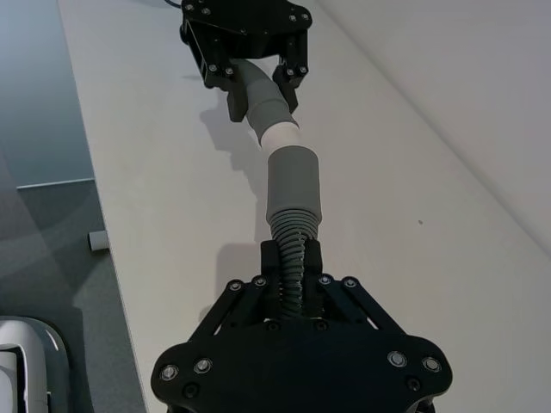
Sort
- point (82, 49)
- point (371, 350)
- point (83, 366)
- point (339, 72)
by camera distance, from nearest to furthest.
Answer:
point (371, 350), point (82, 49), point (339, 72), point (83, 366)

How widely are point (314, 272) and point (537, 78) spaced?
0.39 metres

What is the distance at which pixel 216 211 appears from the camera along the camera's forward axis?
315mm

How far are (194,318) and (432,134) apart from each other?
389 mm

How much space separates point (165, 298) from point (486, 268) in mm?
308

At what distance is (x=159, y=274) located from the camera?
26.7 cm

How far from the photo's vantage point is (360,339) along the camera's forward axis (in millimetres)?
109

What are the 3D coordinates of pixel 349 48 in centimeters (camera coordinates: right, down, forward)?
(12.0, -26.0, 55.4)

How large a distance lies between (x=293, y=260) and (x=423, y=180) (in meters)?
0.29

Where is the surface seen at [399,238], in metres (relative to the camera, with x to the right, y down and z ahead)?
(0.122, 0.033, 0.338)

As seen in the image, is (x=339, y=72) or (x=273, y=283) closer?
(x=273, y=283)

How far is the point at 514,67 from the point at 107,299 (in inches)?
35.97

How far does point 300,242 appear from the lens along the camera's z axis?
0.538 feet

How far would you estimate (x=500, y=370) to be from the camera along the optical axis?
0.917ft

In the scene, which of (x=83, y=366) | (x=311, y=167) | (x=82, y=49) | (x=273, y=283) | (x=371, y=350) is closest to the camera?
(x=371, y=350)

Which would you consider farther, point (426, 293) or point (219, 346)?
point (426, 293)

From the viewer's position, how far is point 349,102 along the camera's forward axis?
0.46 metres

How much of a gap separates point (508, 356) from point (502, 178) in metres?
0.24

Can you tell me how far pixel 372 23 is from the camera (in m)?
0.55

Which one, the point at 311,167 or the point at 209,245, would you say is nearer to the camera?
the point at 311,167

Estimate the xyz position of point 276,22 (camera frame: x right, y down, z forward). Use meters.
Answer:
(0.000, -0.124, 0.226)

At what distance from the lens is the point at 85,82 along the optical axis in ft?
1.23

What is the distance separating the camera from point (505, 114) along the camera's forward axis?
0.41m
